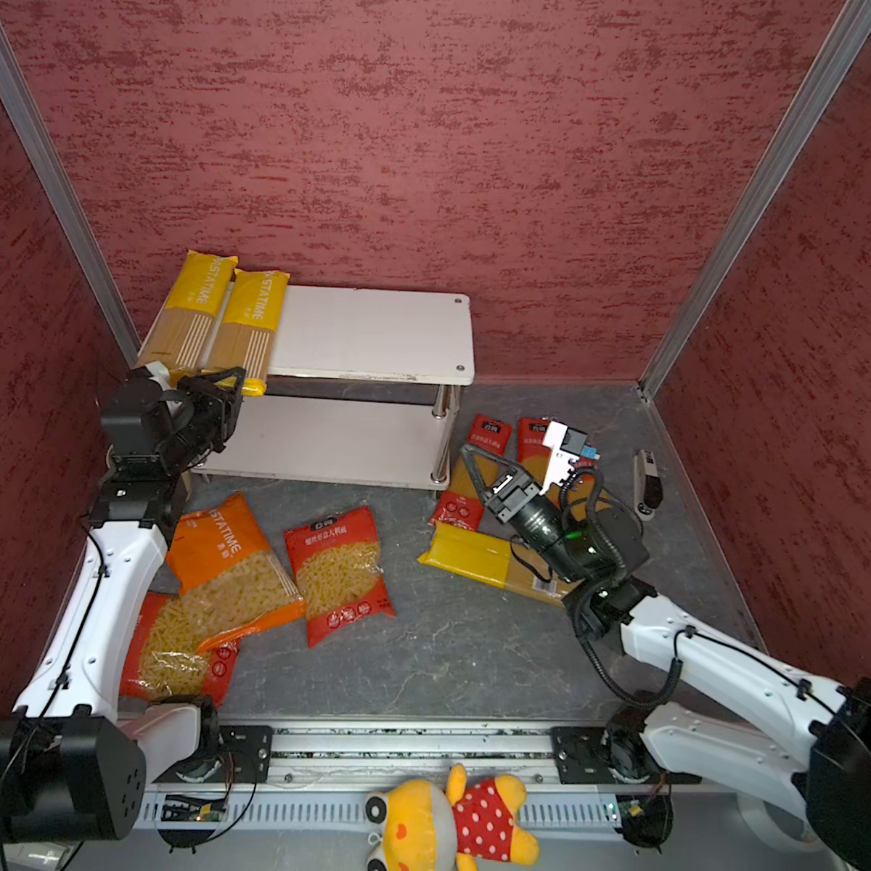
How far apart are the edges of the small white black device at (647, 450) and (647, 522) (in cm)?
14.6
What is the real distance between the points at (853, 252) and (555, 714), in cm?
79.5
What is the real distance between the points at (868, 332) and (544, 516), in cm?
53.9
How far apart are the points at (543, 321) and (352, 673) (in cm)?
79.4
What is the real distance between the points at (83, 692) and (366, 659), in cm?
51.3
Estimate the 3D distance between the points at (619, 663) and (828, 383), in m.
0.531
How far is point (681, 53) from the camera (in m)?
0.756
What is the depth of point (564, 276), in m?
1.043
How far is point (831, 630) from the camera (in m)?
0.776
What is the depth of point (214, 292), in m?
0.858
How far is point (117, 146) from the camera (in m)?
0.862
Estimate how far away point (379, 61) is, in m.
0.756
